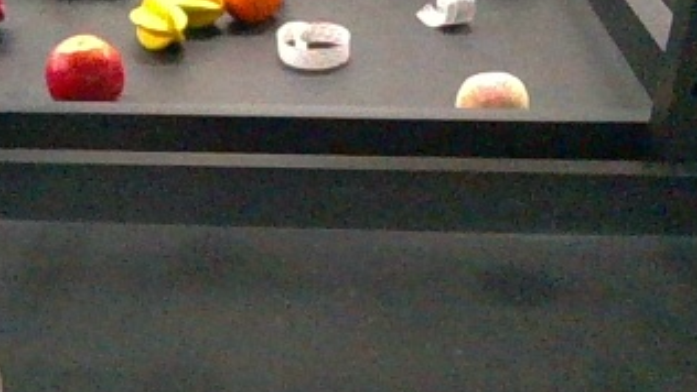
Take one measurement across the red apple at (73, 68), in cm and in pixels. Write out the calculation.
Real span ≈ 9.3 cm
Endpoints: (45, 68), (122, 68)
Span in pixels = 122 − 45 = 77 px
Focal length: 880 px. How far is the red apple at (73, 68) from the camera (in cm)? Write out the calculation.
Depth = focal length × real span / span in pixels = 880 × 9.3 / 77 = 106.3 cm
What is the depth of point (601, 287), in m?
0.766
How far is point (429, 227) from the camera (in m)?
0.843
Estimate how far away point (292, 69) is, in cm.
118.0
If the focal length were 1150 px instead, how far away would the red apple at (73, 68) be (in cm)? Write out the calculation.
Depth = focal length × real span / span in pixels = 1150 × 9.3 / 77 = 138.9 cm
